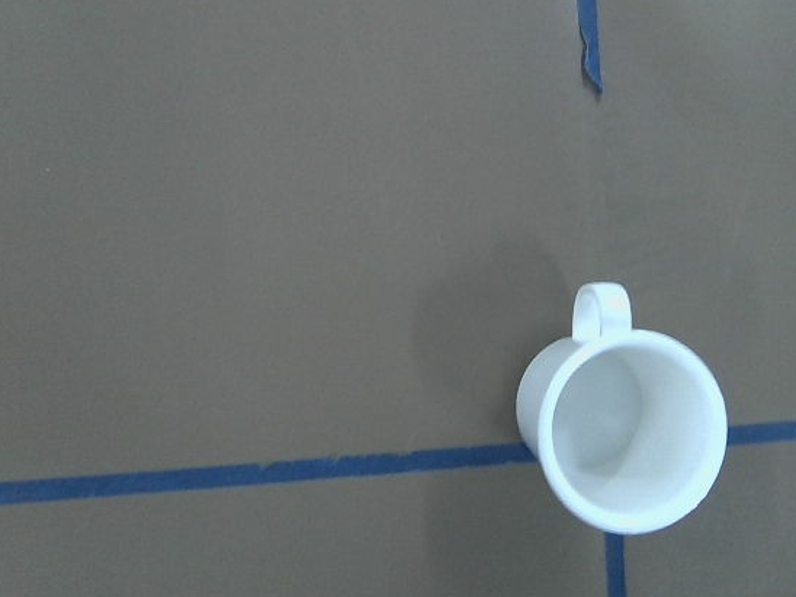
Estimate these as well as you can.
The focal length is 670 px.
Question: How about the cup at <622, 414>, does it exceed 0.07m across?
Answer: yep

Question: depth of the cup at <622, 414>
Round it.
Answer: about 31cm

